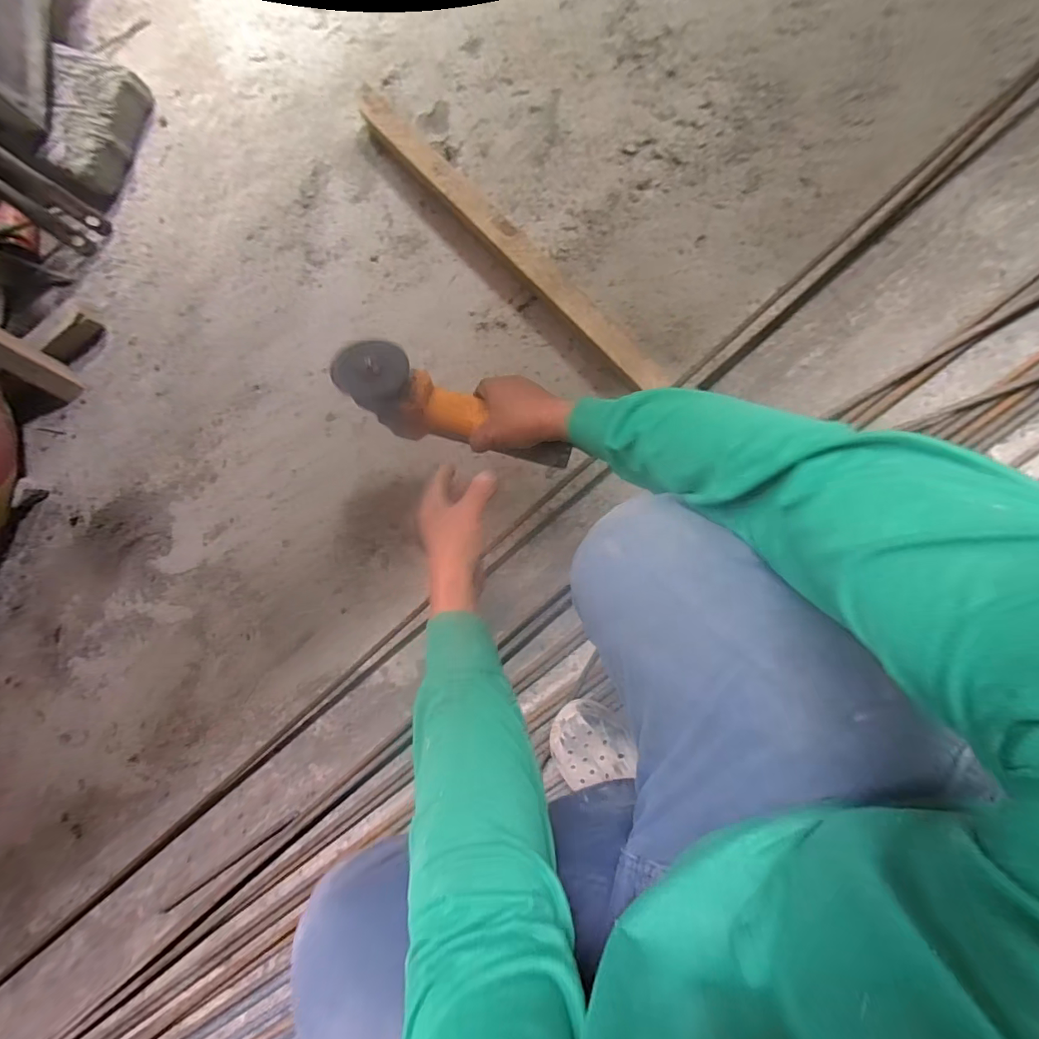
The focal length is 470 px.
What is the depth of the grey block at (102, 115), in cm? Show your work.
Edge pixels: (109, 60), (64, 184)
Actual span ≈ 21.8 cm
Apparent span = √((109 - 64)² + (184 - 60)²) = 132 px
Distance = focal length · actual span / apparent span = 470 · 21.8 / 132 = 77.6 cm
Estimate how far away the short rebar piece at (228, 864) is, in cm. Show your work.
Edge pixels: (162, 912), (299, 813)
Actual span ≈ 26.6 cm
Apparent span = √((299 - 162)² + (912 - 813)²) = 169 px
Distance = focal length · actual span / apparent span = 470 · 26.6 / 169 = 74.0 cm
